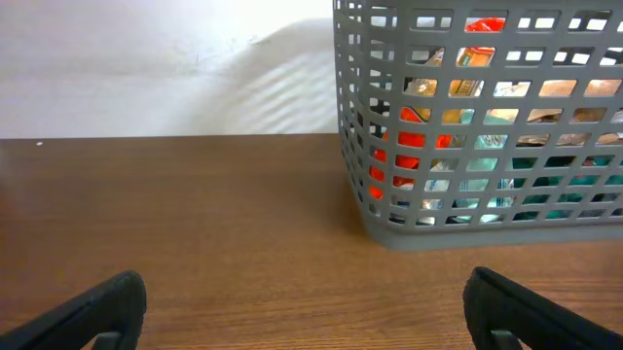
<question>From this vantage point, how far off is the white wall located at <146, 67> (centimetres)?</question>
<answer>Close to 55.0 cm.</answer>
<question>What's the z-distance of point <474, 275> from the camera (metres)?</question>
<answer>About 0.095 m.</answer>
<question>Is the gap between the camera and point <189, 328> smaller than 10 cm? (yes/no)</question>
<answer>No</answer>
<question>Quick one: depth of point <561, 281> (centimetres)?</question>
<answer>Point <561, 281> sits about 31.6 cm away.</answer>
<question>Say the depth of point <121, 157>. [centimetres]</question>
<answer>It's 53.3 cm away.</answer>
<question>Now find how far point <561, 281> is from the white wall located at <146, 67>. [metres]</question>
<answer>Estimated: 0.661 m.</answer>
